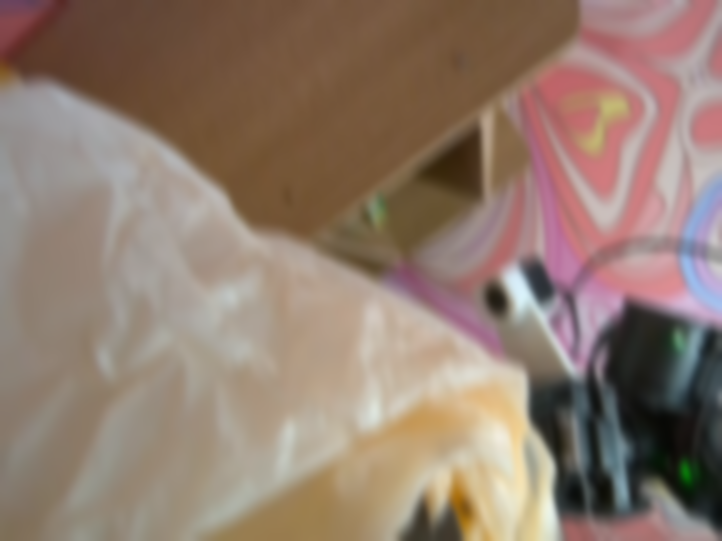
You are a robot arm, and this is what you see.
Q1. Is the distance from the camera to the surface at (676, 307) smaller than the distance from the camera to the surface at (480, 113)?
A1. No

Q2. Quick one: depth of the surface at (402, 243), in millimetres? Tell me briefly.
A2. 620 mm from the camera.

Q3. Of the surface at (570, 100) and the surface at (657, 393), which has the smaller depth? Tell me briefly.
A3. Pretty sure it's the surface at (657, 393).

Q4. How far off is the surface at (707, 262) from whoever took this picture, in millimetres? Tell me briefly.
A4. Roughly 533 mm from the viewpoint.

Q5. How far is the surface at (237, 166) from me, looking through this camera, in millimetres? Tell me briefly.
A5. Roughly 336 mm from the viewpoint.

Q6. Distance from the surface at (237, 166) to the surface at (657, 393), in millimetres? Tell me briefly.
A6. Roughly 339 mm in a straight line.

